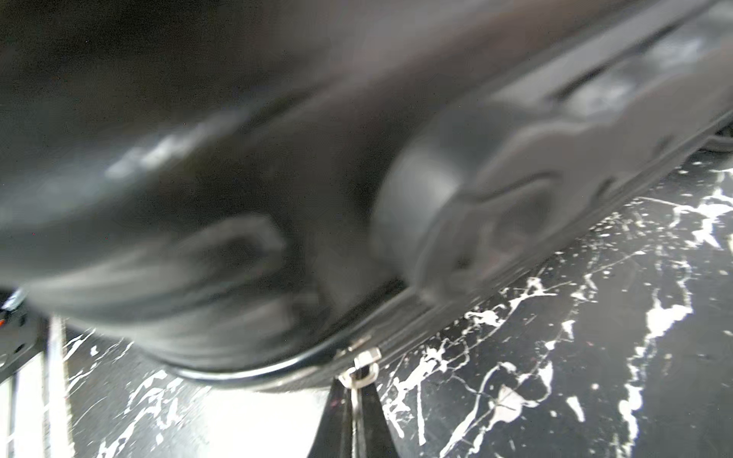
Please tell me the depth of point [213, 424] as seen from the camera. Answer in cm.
18.5 centimeters
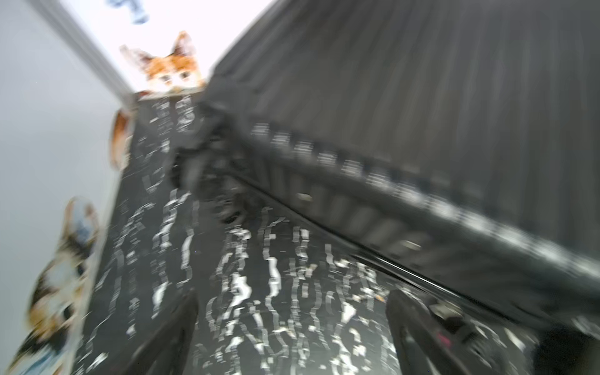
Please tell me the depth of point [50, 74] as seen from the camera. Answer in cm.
35.8 centimeters
